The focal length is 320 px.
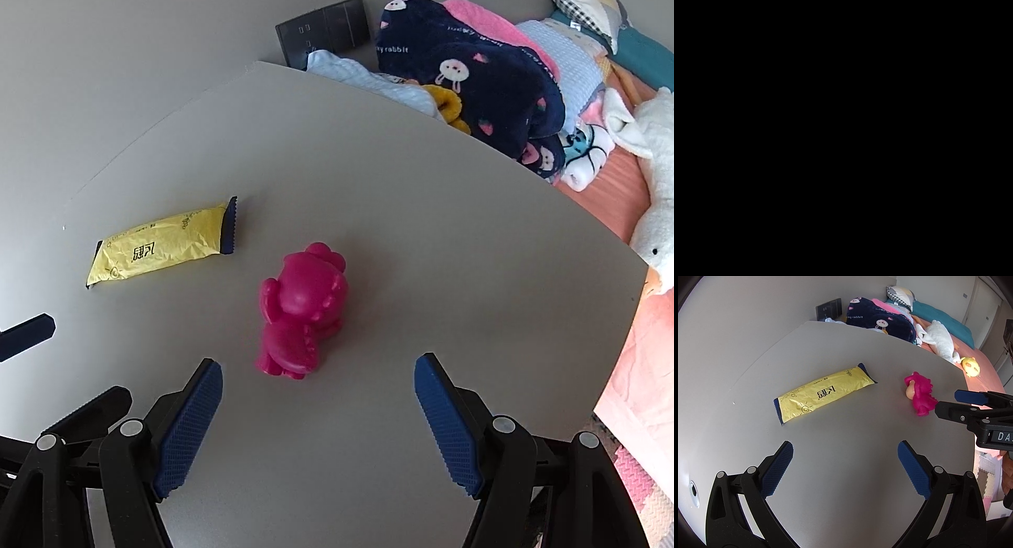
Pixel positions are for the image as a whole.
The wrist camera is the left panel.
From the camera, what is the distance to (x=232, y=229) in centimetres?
20.2

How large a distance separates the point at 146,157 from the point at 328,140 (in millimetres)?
207

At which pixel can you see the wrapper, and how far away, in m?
[160,246], 0.198 m

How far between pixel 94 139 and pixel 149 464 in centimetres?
38.4

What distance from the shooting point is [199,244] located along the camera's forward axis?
0.19m

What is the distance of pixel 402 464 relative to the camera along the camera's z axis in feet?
0.43

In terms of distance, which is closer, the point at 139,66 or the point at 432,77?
the point at 139,66

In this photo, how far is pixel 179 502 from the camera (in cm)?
13.1

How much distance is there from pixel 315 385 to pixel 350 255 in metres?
0.08

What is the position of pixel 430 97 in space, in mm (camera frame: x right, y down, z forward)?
(103, -190, 301)

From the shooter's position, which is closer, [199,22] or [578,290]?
[578,290]

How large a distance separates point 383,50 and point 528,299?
433mm

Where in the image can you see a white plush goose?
(670, 178)

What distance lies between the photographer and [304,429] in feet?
0.48

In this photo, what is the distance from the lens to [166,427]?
0.07 metres

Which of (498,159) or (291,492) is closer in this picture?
(291,492)

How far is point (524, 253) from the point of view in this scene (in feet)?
0.57

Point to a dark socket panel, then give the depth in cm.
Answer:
[324,31], 38.9 cm

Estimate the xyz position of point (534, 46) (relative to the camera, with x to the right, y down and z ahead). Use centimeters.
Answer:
(31.7, -35.6, 33.8)

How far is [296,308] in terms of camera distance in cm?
14.2

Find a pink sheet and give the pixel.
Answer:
(659, 346)
